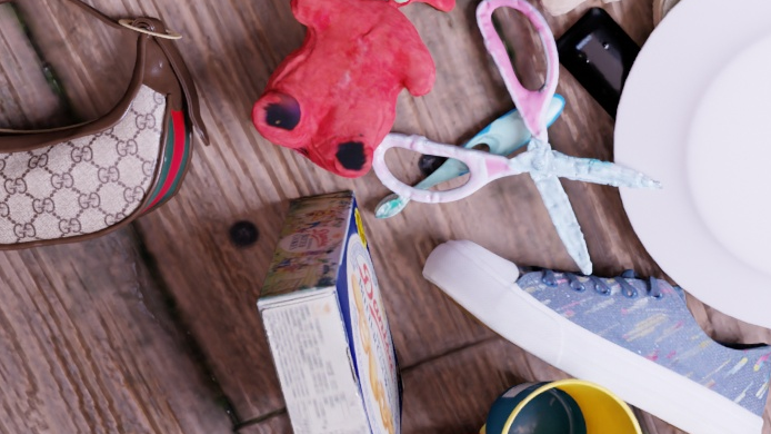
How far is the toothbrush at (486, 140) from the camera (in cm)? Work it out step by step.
Edges: (380, 219), (564, 97)
Actual span parallel to the image plane ≈ 13.2 cm
Span in the image = √((564 - 380)² + (219 - 97)²) = 221 px
Focal length ≈ 1020 px
Distance from the camera = focal length × actual span / span in the image = 1020 × 13.2 / 221 = 60.9 cm
